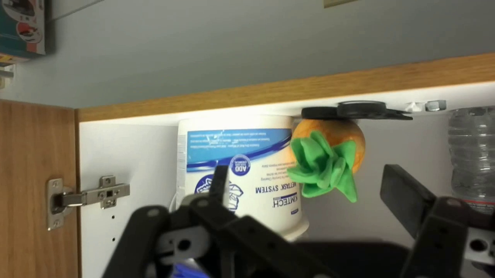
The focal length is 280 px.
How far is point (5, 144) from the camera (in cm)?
27.9
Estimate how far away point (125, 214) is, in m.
0.417
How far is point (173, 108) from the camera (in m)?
0.282
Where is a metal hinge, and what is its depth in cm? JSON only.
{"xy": [64, 200], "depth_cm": 33.6}
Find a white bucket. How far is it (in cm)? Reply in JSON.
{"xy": [243, 143], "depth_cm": 32.0}
